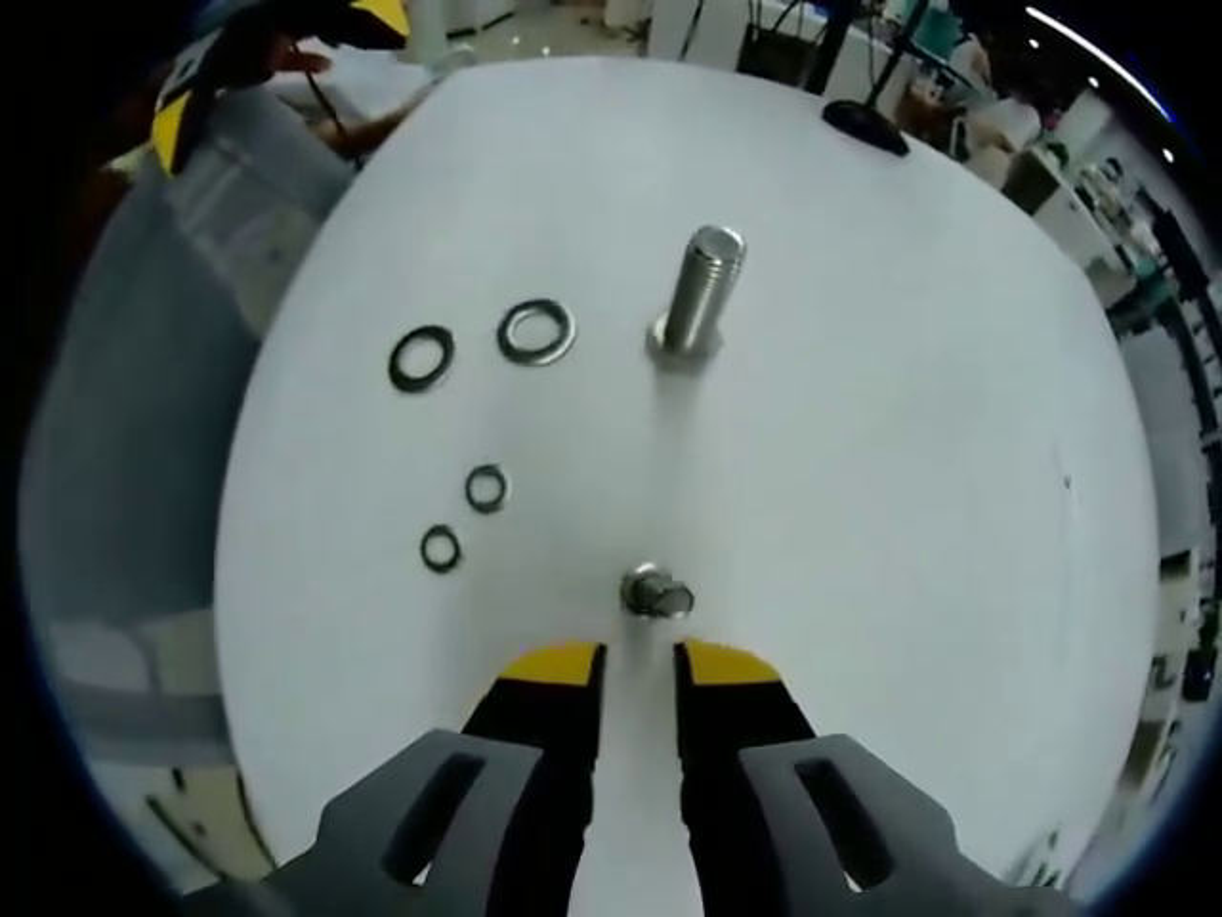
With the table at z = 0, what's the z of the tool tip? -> 0.7 in
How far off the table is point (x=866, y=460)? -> 0.0 in
